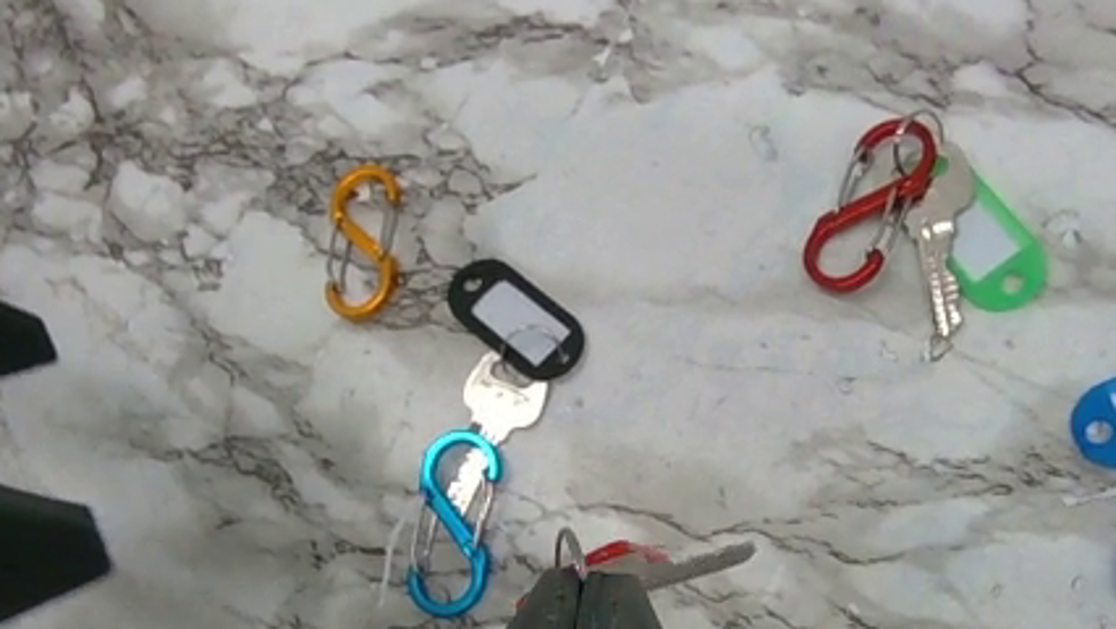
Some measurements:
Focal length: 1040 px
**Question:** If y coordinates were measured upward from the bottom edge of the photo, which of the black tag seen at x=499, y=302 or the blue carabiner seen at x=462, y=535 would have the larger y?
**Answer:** the black tag

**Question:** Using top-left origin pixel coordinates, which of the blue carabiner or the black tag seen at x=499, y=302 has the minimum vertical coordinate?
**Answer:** the black tag

